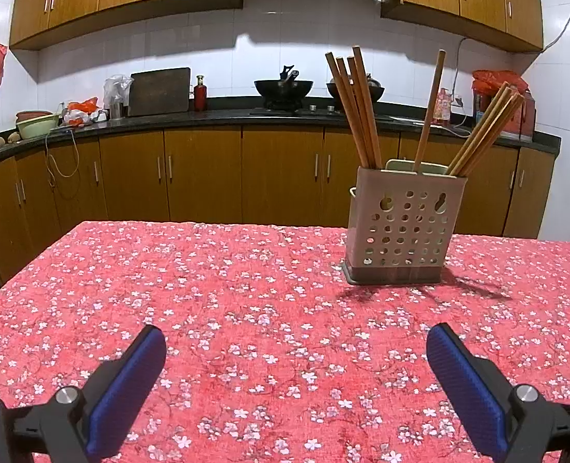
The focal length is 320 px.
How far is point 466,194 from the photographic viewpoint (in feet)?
5.064

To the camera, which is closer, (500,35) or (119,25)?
(500,35)

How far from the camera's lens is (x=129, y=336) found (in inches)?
10.81

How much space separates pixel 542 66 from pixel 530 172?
84.0 cm

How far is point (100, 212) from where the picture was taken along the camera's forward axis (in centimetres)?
152.1

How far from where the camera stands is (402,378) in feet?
0.782

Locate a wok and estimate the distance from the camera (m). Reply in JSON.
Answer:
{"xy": [283, 87], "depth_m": 1.484}

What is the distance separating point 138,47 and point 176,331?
6.973 feet

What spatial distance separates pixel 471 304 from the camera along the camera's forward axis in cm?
33.4

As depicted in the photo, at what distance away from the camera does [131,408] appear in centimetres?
7.4

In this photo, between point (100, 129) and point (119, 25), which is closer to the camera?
point (100, 129)

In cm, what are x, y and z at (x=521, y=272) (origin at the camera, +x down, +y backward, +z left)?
(6.3, -40.5, -38.1)

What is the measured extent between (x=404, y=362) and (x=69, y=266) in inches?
17.63

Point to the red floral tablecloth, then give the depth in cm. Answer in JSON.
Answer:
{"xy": [247, 368], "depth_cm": 25.1}

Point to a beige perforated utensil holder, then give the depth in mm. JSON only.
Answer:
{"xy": [405, 232], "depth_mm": 352}

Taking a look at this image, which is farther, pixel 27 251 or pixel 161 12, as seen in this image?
pixel 161 12

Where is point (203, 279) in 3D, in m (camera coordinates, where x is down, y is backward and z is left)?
(0.059, -0.381, 0.101)

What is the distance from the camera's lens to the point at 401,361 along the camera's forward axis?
256mm

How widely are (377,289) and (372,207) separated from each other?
0.334 feet

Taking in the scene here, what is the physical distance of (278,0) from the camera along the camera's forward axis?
1630mm
